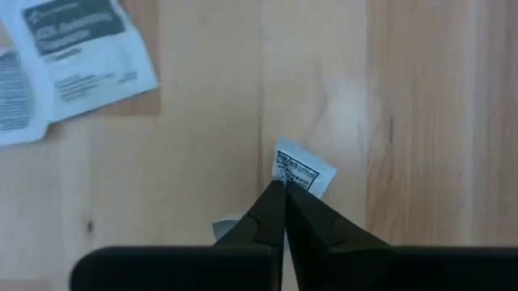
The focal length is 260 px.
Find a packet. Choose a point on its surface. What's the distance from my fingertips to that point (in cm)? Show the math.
Where the fingertips would meet: at (286, 191), depth ≈ 10.9 cm
Packet: at (78, 40), depth ≈ 11.4 cm
Forward = object depth - fingertip depth = 11.4 - 10.9 = 0.5 cm
Right of the fingertips ≈ -9.1 cm
Down from the fingertips ≈ -6.5 cm
Total distance = √(forward² + right² + down²) = √(0.5² + (-9.1)² + (-6.5)²) = 11.2 cm
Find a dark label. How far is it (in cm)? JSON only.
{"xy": [67, 23], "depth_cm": 11.4}
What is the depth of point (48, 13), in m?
0.114
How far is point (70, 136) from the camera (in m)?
0.116
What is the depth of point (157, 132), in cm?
11.4
